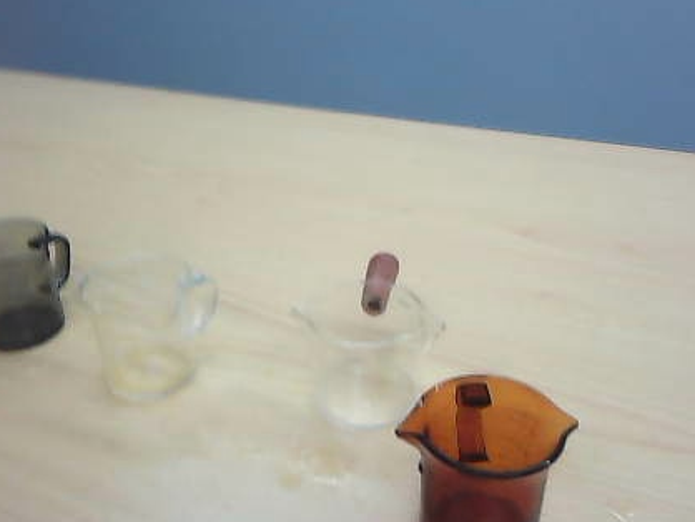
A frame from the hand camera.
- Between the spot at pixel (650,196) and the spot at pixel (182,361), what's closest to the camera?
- Of the spot at pixel (650,196) and the spot at pixel (182,361), the lower depth value goes to the spot at pixel (182,361).
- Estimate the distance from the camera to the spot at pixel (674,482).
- Seen from the camera, the spot at pixel (674,482) lies at a depth of 34.7 centimetres.
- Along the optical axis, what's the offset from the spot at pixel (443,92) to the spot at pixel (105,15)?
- Behind the spot at pixel (443,92), at a greater camera distance, sits the spot at pixel (105,15), by 21.2 centimetres.
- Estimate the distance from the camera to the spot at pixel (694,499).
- From the lens, the spot at pixel (694,499) is about 33.9 centimetres away.
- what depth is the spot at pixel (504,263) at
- The spot at pixel (504,263) appears at a camera distance of 51.8 centimetres.
